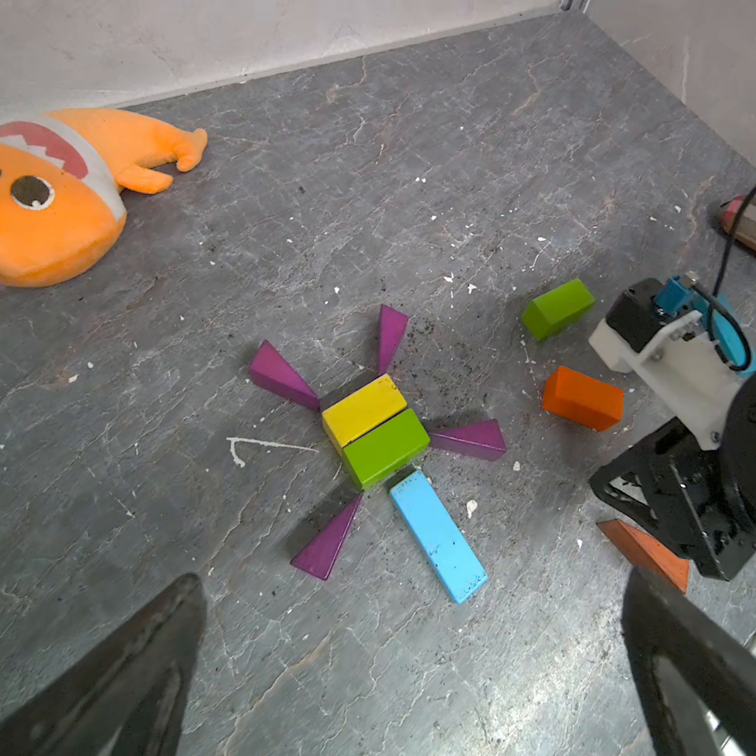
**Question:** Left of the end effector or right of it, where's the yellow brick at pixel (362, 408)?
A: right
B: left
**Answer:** B

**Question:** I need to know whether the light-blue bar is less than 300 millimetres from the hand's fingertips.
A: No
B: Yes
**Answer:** B

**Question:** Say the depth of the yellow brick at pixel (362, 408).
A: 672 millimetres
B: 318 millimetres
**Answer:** B

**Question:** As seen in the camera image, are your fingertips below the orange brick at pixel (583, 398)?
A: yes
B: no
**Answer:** A

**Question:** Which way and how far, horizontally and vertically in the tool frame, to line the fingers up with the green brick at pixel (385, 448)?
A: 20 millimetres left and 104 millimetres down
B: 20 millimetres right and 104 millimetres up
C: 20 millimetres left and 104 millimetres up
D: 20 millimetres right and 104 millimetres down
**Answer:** A

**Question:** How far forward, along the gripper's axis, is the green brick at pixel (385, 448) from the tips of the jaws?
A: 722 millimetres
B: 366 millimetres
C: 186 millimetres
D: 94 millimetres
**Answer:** C

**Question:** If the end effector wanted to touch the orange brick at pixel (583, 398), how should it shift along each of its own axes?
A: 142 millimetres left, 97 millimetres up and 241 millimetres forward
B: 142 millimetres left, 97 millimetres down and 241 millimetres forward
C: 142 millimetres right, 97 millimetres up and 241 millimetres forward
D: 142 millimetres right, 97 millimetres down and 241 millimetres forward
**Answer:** D

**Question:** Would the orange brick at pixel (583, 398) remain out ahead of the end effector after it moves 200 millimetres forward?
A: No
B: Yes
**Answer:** B

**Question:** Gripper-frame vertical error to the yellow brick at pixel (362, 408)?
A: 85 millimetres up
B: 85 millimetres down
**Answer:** B

